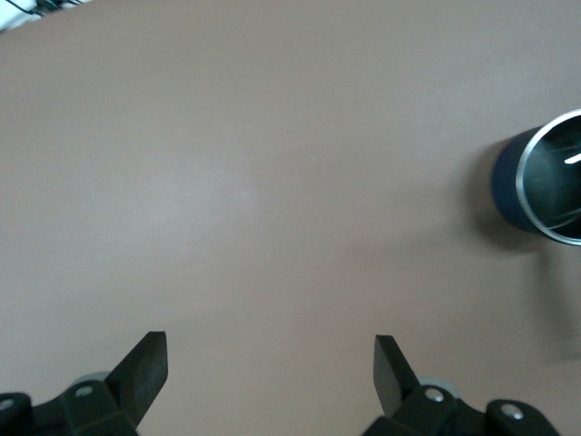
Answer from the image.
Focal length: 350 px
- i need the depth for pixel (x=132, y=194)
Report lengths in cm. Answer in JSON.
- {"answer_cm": 57.5}
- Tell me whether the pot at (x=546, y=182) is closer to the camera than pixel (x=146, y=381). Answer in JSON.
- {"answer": false}
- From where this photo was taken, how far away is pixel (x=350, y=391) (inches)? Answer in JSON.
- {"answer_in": 22.2}
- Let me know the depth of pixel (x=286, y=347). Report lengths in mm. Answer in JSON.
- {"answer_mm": 569}
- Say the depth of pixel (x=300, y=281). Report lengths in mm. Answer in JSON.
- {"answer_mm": 560}
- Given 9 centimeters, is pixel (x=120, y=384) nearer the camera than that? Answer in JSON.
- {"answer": false}
